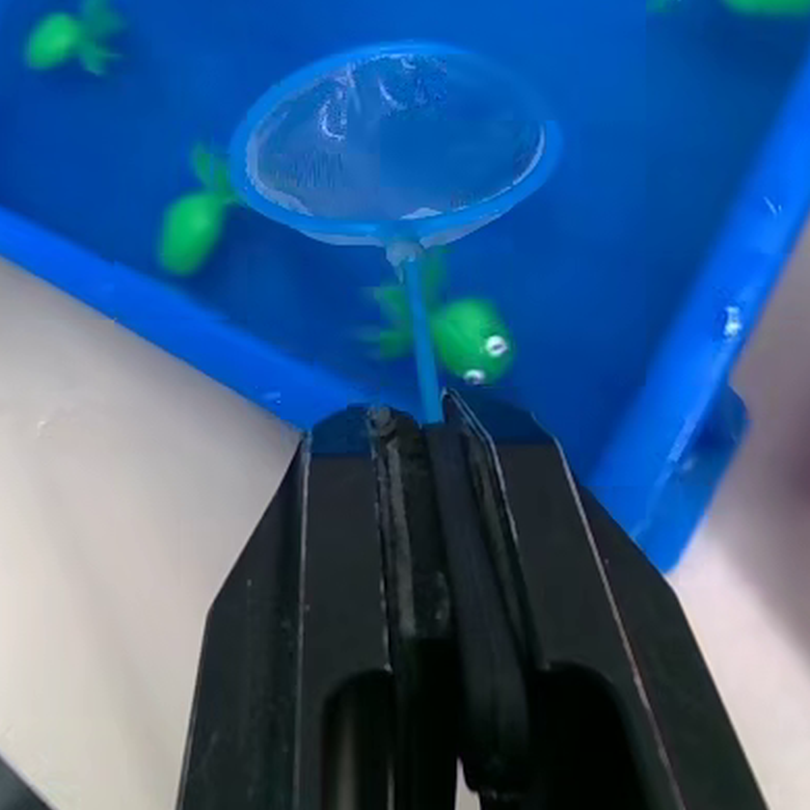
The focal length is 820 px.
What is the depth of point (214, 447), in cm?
24.0
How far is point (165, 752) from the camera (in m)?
0.231
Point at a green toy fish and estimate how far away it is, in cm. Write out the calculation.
Position in the image: (63, 36)
Edges: (36, 68), (118, 18)
Apparent size = √((118 - 36)² + (68 - 18)²) = 96 px
Actual size ≈ 3.2 cm
Distance from the camera = focal length × actual size / apparent size = 820 × 3.2 / 96 = 27.3 cm
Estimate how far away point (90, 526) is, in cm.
25.7
